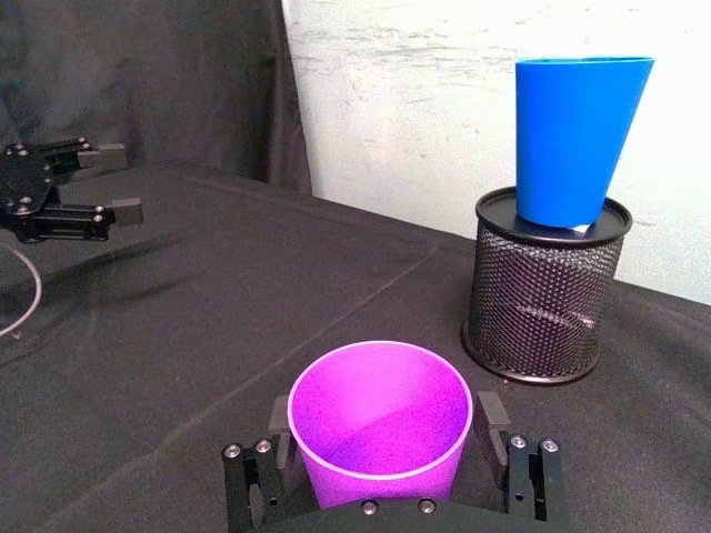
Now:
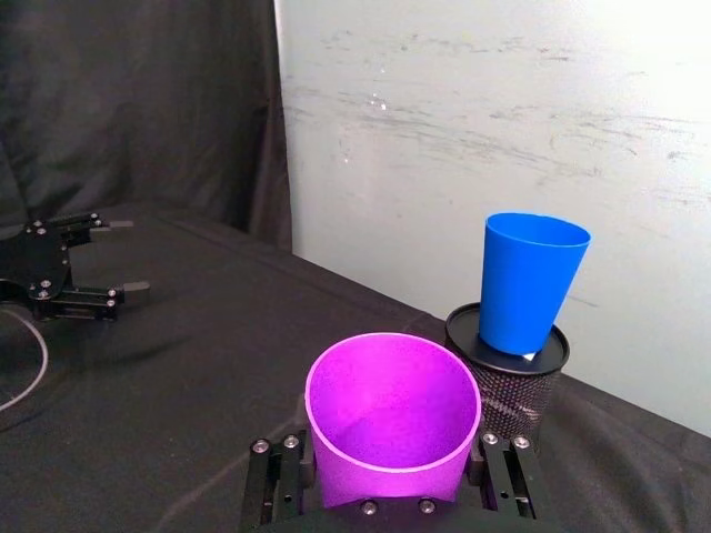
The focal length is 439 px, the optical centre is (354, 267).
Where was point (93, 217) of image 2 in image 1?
[81, 141]
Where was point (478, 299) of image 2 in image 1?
hidden
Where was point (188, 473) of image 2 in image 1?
[193, 396]
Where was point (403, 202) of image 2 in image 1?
[425, 140]
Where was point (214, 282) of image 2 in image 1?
[226, 224]
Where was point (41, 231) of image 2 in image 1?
[23, 153]
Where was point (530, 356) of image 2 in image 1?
[582, 229]
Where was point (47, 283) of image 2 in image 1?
[27, 200]
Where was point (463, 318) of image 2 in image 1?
[498, 202]
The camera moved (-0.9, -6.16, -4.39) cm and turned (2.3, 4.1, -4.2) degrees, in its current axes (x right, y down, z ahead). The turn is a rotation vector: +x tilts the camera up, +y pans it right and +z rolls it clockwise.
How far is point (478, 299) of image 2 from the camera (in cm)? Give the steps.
Match in image 1: hidden, so can't triangulate
Depth by eye ≈ 77.4 cm
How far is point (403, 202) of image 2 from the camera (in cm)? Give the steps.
Match in image 1: (425, 140)
Lens distortion: small
Without the rotation = (425, 140) rotated by (-2.3, -4.1, 4.2) degrees = (401, 164)
Parallax in y = 164 - 202 = -38 px
Pixels from centre = 164 - 267 = -103 px
Depth = (focal length * move down - pixels from centre * move ahead) / parallax = (439 * (-6.16) - (-103) * (-4.39)) / (-38) = (-2704.24 - 452.17) / (-38) = -3156.41 / (-38) = 83.1 cm
